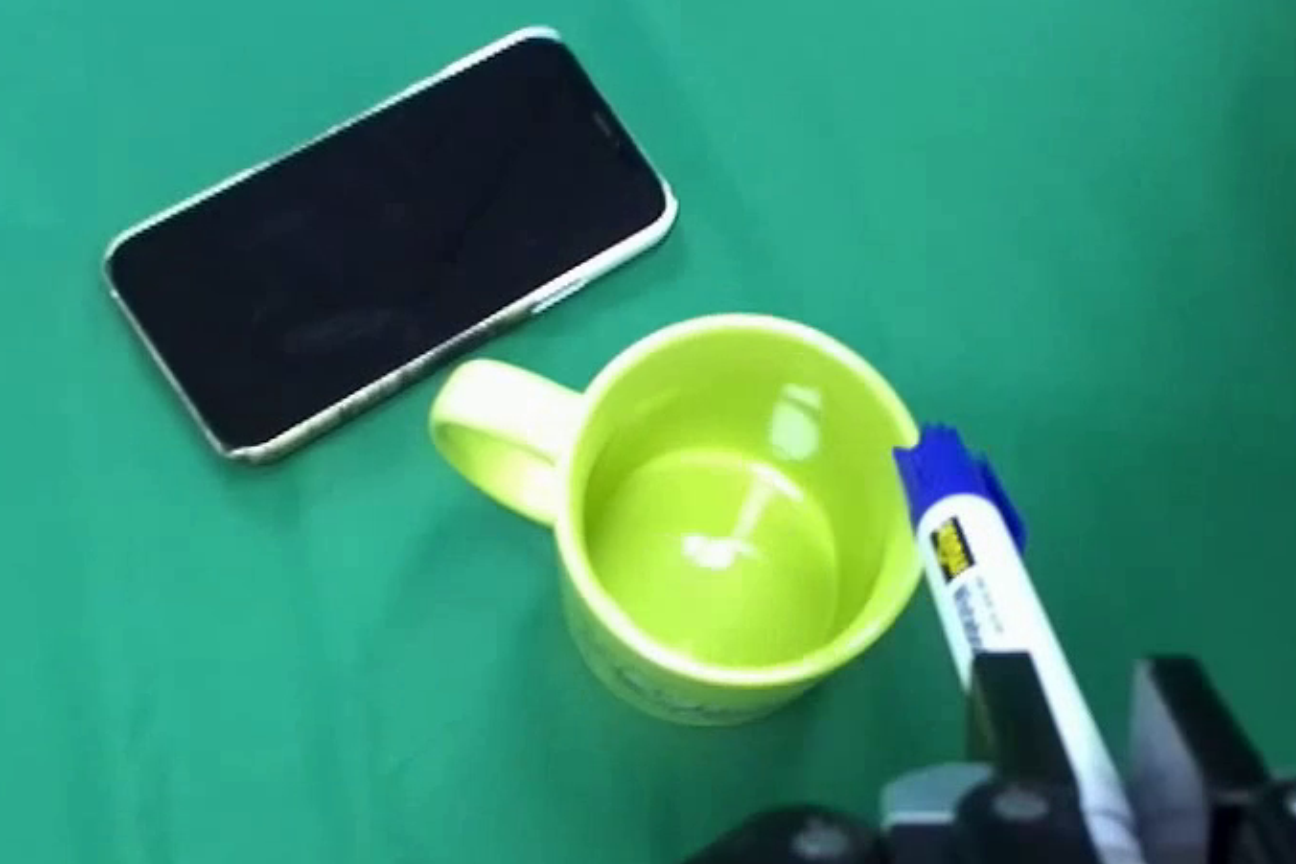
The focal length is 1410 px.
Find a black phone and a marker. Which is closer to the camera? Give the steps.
Black phone: pixel (309, 282), depth ≈ 39.1 cm
Marker: pixel (965, 527), depth ≈ 21.4 cm
Comparison: 21.4 < 39.1
Answer: marker
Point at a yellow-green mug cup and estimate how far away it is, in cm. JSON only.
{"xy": [702, 470], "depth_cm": 40.5}
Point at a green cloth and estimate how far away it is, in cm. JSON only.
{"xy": [131, 771], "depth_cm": 36.3}
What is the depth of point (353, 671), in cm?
37.9
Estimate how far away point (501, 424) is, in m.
0.316
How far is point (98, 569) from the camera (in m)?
0.371
